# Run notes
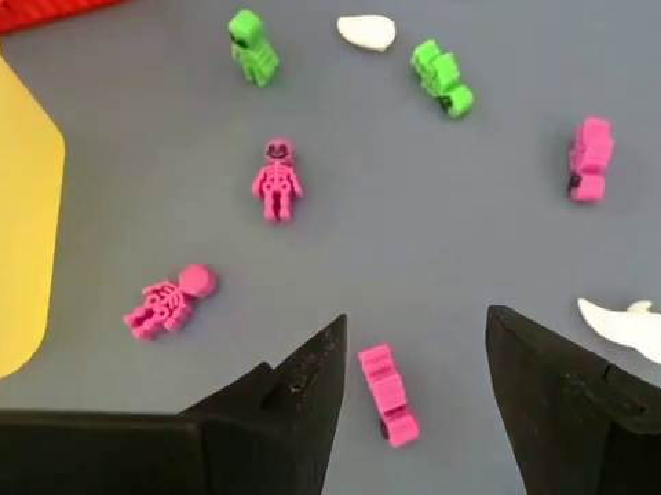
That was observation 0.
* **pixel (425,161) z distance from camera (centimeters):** 19.1
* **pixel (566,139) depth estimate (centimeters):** 19.1
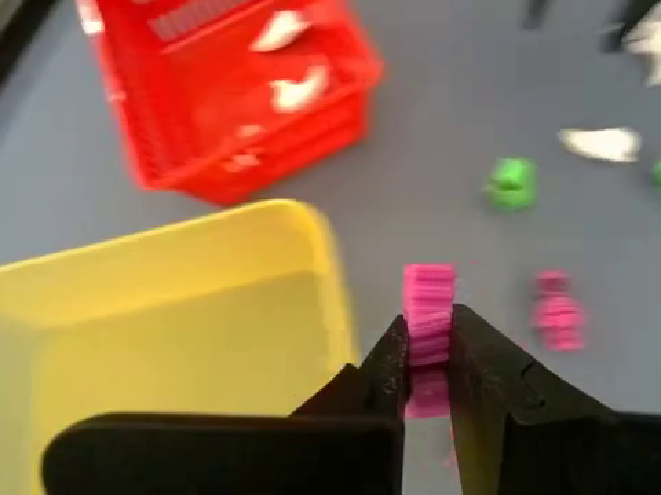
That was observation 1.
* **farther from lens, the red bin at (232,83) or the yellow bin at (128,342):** red bin
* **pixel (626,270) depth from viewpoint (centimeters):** 19.1
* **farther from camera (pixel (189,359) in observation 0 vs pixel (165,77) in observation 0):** pixel (165,77) in observation 0
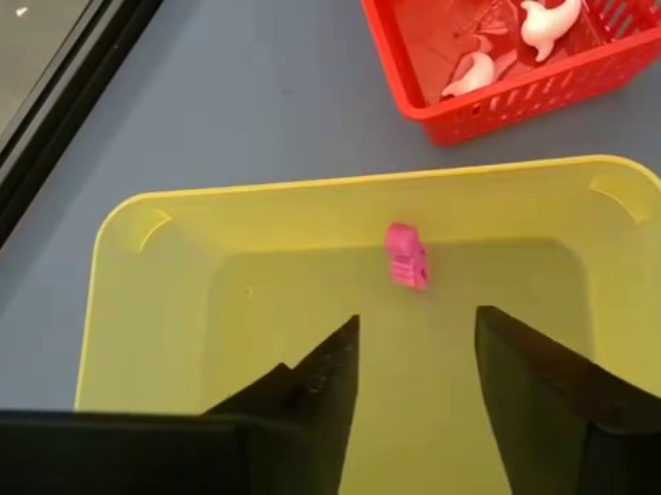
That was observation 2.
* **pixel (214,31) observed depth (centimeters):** 25.8
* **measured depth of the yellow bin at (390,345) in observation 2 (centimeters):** 19.1
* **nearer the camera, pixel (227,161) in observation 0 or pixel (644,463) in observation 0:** pixel (644,463) in observation 0
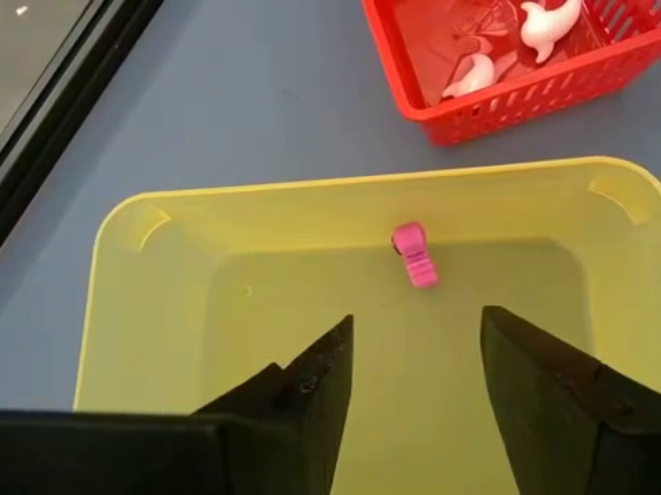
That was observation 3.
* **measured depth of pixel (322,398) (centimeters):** 7.1
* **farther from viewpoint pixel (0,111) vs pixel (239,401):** pixel (0,111)
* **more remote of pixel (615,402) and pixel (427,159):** pixel (427,159)
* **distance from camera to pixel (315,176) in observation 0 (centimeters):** 19.2
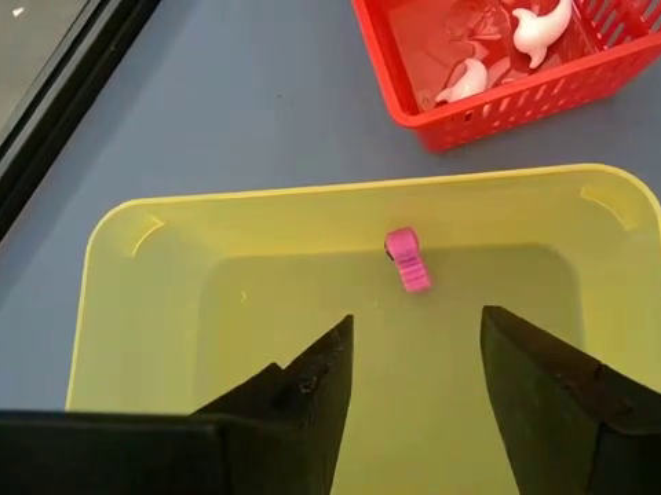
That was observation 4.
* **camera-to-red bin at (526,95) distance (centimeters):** 15.6
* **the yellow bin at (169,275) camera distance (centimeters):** 20.0
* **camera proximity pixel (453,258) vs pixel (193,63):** pixel (453,258)
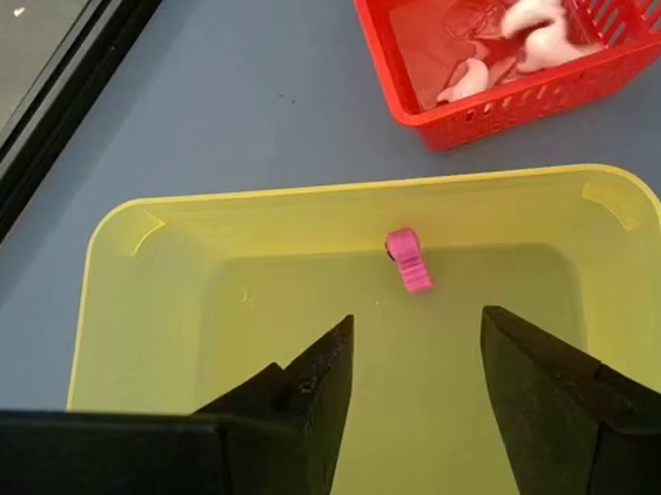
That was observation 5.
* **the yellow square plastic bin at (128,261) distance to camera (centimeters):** 17.7
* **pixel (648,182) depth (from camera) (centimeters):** 18.0
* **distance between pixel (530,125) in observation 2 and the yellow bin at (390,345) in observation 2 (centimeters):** 11.9
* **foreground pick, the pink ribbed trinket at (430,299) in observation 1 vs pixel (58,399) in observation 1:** pink ribbed trinket at (430,299) in observation 1
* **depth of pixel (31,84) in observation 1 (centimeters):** 30.9
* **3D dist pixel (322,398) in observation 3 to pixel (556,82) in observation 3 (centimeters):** 14.3
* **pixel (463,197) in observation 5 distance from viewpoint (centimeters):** 15.0
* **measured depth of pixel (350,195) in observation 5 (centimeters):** 15.2
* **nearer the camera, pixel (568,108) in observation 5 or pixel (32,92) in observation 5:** pixel (568,108) in observation 5
